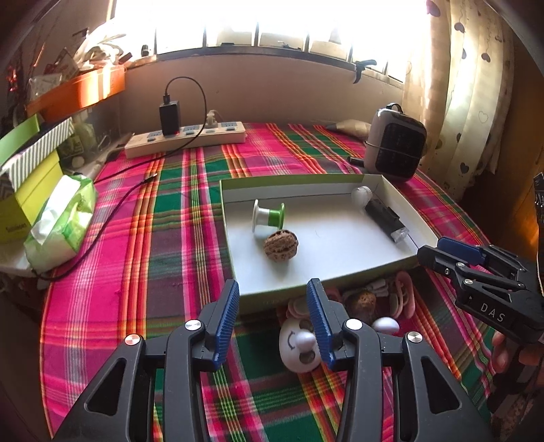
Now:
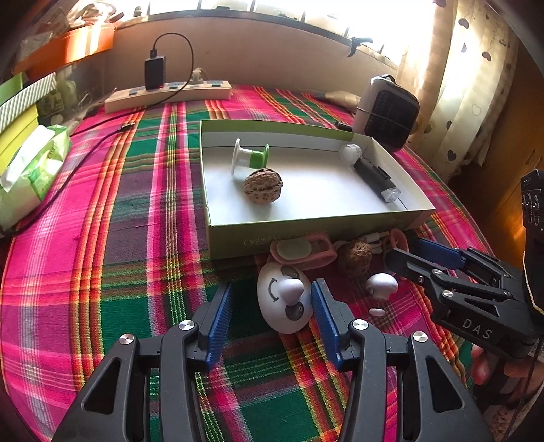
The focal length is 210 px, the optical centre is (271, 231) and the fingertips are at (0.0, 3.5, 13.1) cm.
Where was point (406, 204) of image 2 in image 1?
[415, 239]
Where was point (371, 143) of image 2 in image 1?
[381, 182]
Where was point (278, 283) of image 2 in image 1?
[296, 336]
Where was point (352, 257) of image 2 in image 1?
[357, 308]
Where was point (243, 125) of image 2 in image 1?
[260, 181]
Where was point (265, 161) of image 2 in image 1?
[282, 220]
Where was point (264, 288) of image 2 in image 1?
[284, 340]
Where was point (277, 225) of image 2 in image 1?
[293, 289]
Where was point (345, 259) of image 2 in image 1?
[351, 310]
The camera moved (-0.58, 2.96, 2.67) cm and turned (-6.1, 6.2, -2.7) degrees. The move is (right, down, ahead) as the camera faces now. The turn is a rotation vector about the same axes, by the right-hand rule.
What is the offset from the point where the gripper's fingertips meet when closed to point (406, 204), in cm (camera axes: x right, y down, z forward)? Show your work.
Same point in image 1: (415, 239)
Lens distortion: too large to triangulate
Estimated depth: about 22.8 cm
Right of the camera: about 17.2 cm
Down from the camera: about -3.5 cm
From the fingertips = (right, down, depth) - fingertips = (17.2, -3.5, 22.8) - (0.0, 3.5, 13.1) = (17.2, -7.0, 9.7) cm
Would the fingertips close on that exact spot? no
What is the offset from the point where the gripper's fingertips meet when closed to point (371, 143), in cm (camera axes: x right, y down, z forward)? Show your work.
Same point in image 1: (381, 182)
Lens distortion: too large to triangulate
Estimated depth: about 26.6 cm
Right of the camera: about 14.7 cm
Down from the camera: about -12.9 cm
From the fingertips = (right, down, depth) - fingertips = (14.7, -12.9, 26.6) - (0.0, 3.5, 13.1) = (14.7, -16.4, 13.5) cm
Would the fingertips close on that exact spot? no
